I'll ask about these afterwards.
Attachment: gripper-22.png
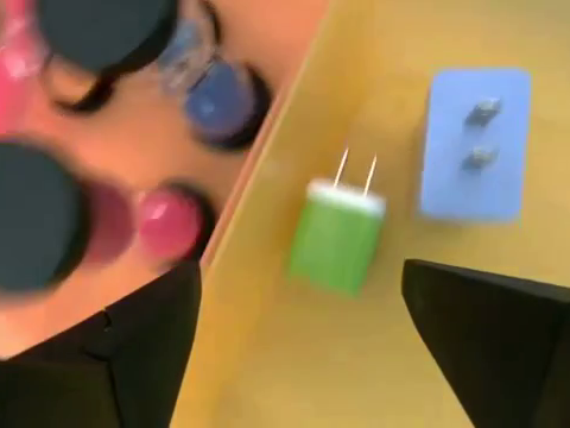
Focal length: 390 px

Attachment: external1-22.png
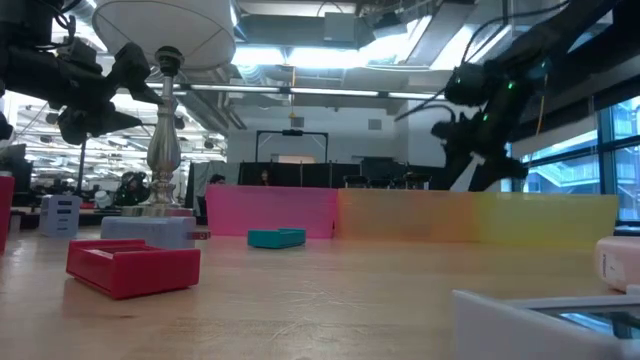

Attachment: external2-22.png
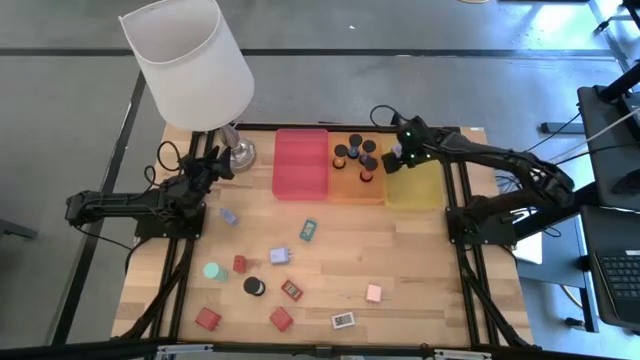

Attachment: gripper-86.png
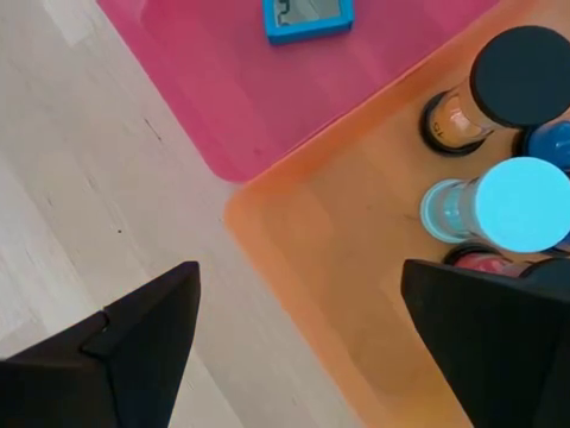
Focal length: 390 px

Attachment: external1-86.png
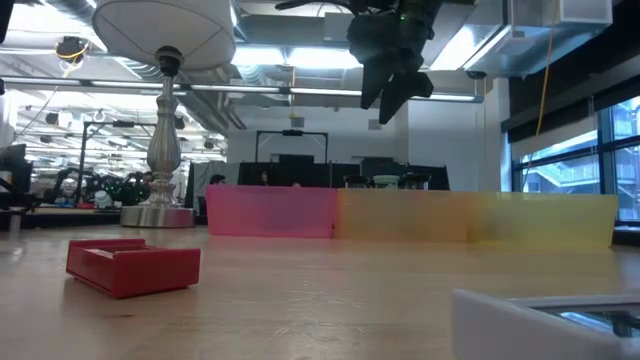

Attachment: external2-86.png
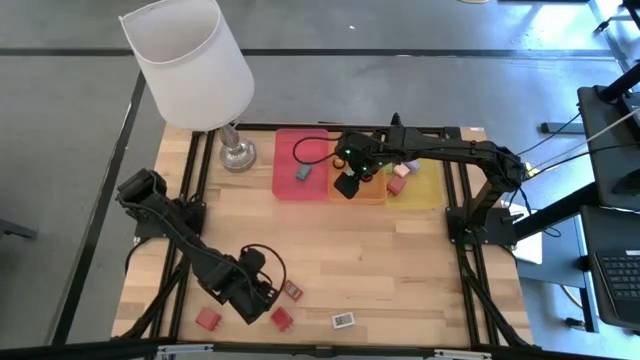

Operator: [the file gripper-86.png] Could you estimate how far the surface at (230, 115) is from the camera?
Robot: 29.2 cm.
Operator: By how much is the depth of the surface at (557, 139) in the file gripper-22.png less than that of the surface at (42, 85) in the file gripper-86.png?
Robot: 14.1 cm.
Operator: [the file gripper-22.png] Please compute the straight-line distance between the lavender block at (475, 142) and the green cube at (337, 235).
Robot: 5.7 cm.
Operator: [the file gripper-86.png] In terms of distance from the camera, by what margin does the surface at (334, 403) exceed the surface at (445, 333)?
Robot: 19.5 cm.
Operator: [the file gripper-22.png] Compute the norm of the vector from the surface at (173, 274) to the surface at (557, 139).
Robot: 16.2 cm.
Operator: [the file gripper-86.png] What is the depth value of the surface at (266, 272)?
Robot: 28.7 cm.
